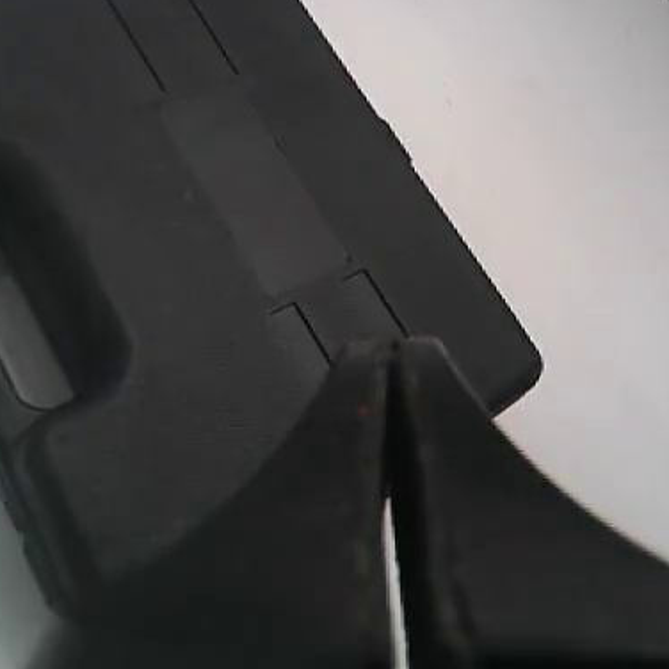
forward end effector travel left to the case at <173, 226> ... 0.216m
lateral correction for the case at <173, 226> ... left
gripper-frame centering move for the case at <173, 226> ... left by 0.083m; down by 0.055m
